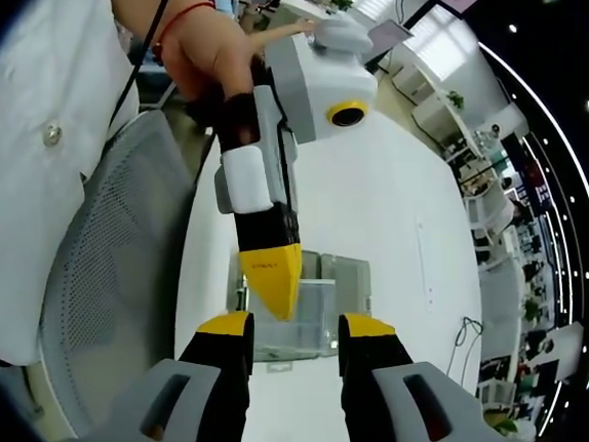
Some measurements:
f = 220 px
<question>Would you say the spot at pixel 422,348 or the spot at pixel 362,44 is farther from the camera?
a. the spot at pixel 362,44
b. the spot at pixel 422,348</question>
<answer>b</answer>
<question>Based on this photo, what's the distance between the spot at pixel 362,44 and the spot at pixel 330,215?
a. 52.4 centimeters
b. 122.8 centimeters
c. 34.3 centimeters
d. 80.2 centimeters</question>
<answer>c</answer>
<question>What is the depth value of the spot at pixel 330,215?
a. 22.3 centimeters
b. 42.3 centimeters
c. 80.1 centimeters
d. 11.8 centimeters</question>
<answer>b</answer>
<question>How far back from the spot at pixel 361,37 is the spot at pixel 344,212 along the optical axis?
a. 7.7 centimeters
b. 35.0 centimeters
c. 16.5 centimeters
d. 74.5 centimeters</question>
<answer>b</answer>
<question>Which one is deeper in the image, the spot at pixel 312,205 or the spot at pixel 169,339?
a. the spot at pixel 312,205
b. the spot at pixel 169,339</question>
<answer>a</answer>
